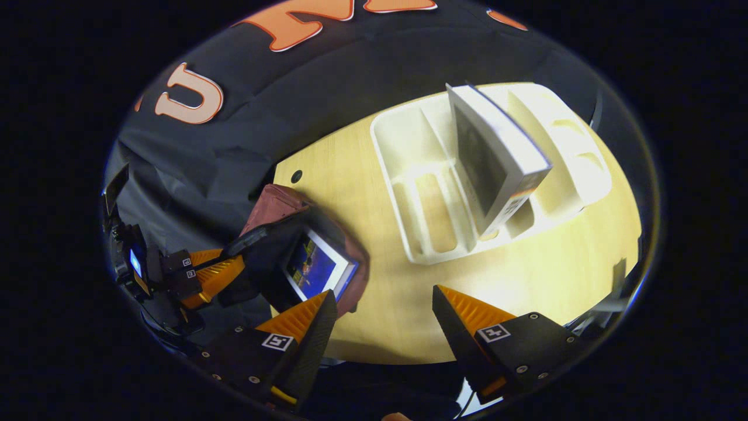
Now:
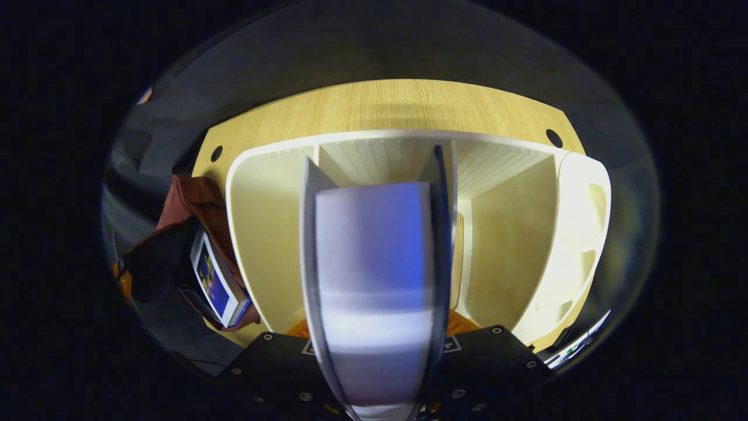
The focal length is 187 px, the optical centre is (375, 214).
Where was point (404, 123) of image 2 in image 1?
hidden
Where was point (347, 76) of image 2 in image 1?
[388, 105]
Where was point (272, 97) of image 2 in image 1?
[334, 129]
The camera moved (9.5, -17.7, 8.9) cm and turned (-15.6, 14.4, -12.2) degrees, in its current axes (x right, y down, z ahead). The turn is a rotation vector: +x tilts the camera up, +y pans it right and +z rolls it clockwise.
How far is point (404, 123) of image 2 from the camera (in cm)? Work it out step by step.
Match in image 1: hidden, so can't triangulate
Estimated depth ≈ 31.6 cm
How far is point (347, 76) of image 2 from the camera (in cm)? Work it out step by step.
Match in image 1: (388, 105)
Lens distortion: too large to triangulate
Estimated depth ≈ 31.8 cm
